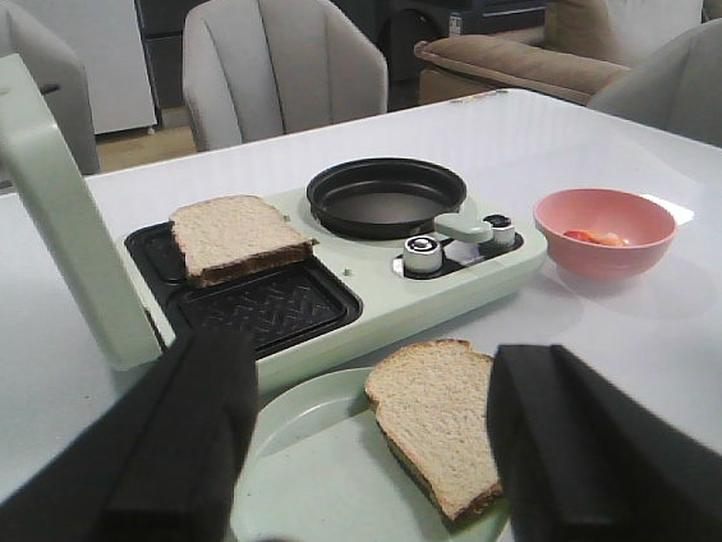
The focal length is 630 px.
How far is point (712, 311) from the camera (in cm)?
57.7
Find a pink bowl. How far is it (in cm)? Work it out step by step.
Location: (644, 223)
Edge pixels: (543, 233), (674, 233)
Span in pixels = 674 - 543 = 131 px
Actual span: about 12.3 cm
Distance = focal length * actual span / span in pixels = 630 * 12.3 / 131 = 59.2 cm
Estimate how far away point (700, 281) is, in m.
0.62
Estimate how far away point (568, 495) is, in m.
0.08
